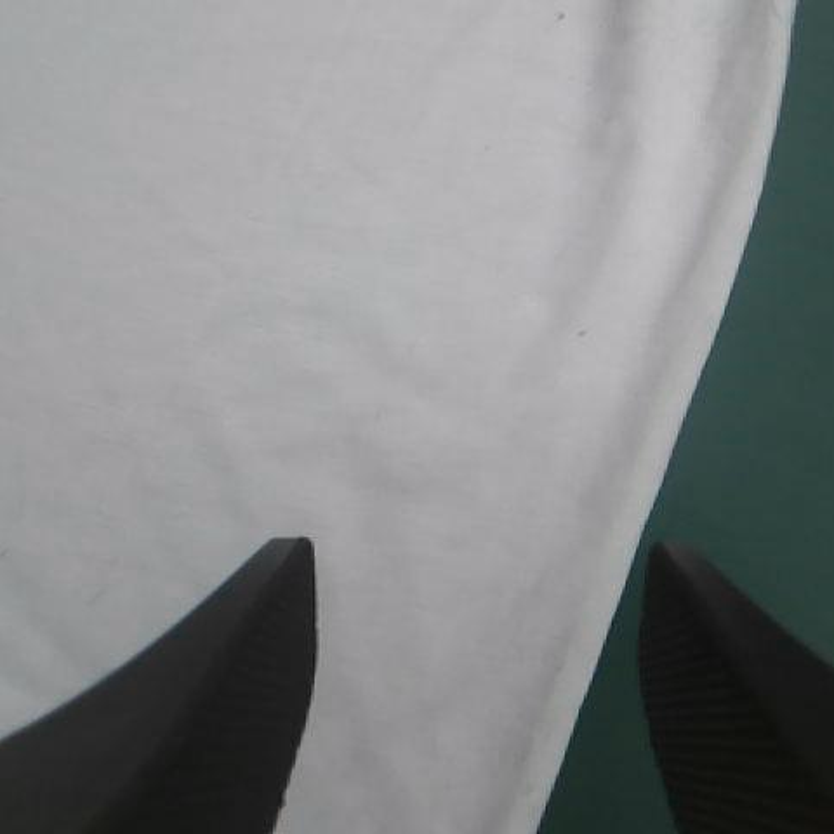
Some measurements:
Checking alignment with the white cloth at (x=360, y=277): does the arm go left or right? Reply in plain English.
Compared with the jaws, the white cloth is off to the left.

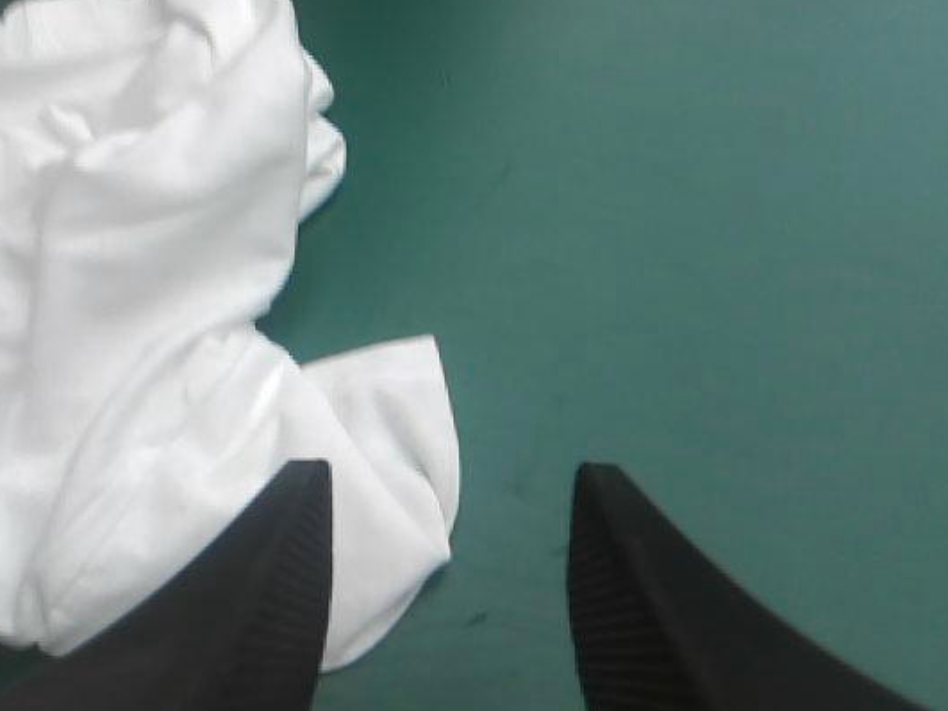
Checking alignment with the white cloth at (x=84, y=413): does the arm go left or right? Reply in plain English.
Compared with the jaws, the white cloth is off to the left.

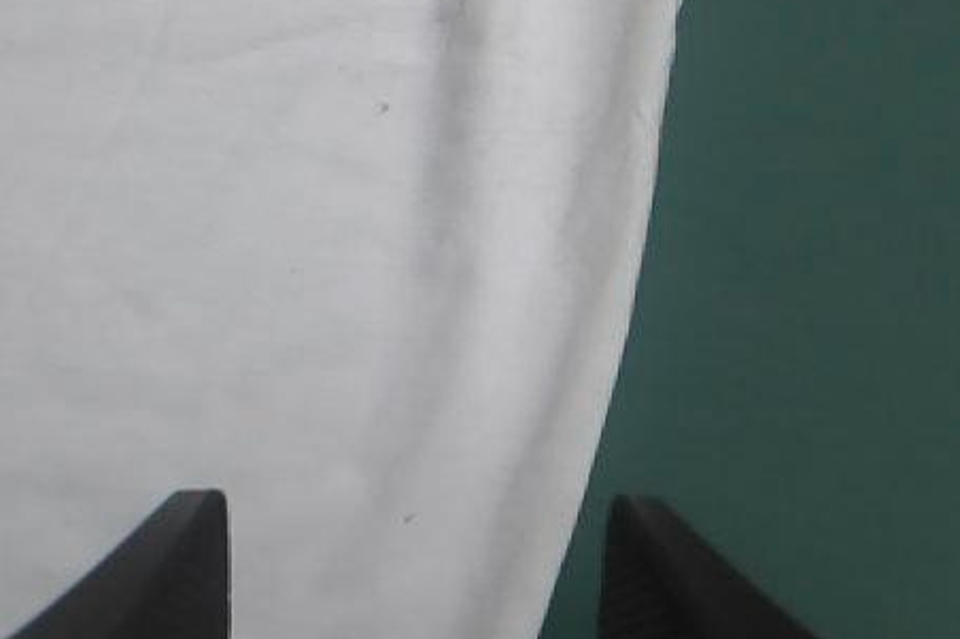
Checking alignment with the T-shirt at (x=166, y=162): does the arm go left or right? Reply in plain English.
Compared with the jaws, the T-shirt is off to the left.

